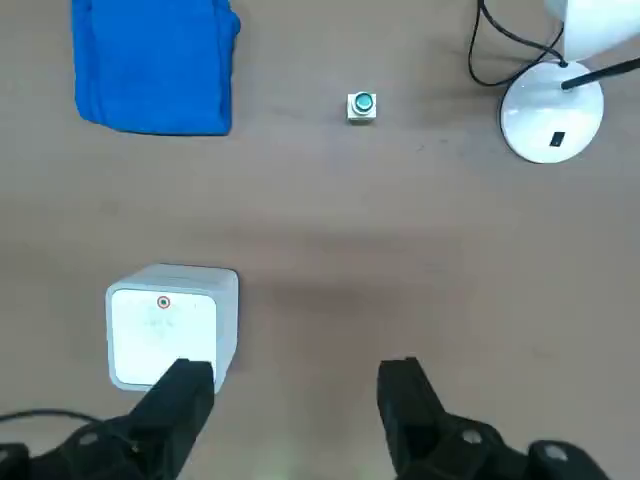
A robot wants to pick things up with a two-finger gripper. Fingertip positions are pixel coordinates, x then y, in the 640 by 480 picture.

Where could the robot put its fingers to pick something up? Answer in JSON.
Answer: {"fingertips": [[340, 107], [382, 108]]}

